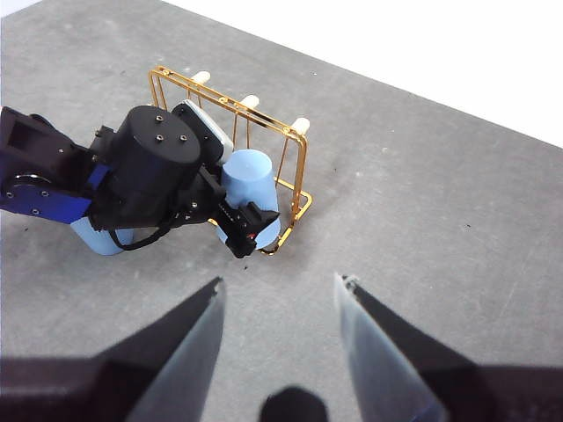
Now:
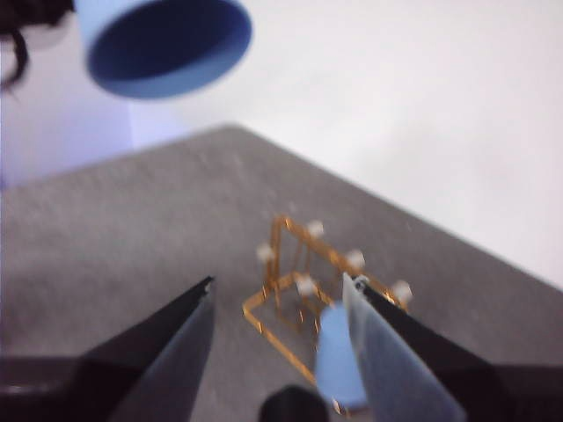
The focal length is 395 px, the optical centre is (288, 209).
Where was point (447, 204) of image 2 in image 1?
[348, 39]
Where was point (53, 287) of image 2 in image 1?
out of view
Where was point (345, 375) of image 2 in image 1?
hidden
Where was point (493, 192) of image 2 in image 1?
[391, 15]
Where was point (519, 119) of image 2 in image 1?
out of view
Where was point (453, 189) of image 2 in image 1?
[352, 20]
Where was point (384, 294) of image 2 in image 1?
[283, 130]
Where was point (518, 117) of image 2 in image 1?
out of view
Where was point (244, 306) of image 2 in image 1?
hidden
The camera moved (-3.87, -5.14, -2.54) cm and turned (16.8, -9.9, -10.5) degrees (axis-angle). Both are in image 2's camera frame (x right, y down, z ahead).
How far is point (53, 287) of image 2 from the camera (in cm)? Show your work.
Match in image 1: out of view, so can't triangulate
Estimated depth ≈ 63.5 cm
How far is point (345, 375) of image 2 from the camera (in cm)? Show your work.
Match in image 1: hidden, so can't triangulate
Estimated depth ≈ 46.3 cm
